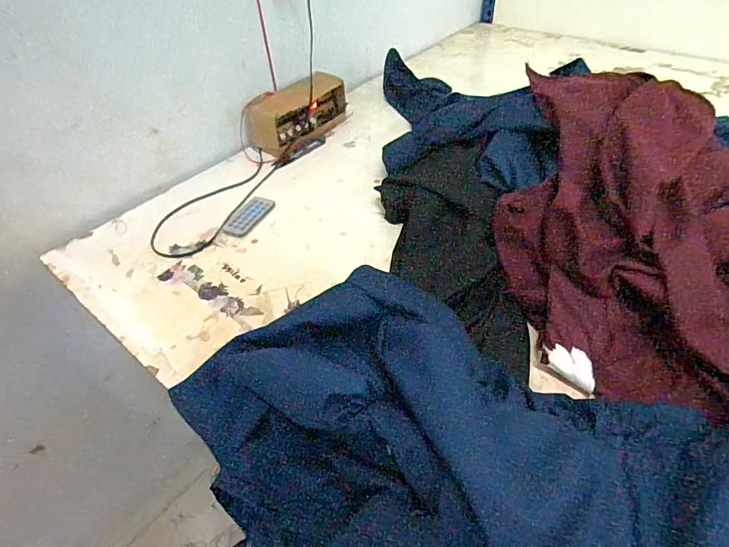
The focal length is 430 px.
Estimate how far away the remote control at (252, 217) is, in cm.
62.7
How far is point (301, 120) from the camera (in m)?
0.725
